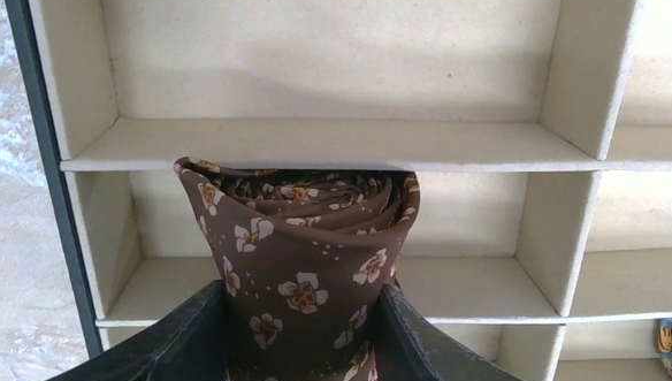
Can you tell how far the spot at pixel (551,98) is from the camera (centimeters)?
18.2 cm
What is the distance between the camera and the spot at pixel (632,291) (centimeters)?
18.7 cm
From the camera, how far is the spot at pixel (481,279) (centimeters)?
19.8 cm
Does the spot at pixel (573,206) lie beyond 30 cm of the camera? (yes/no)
no
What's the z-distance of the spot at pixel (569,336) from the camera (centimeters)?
23.3 cm
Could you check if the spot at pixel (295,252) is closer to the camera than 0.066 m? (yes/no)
no
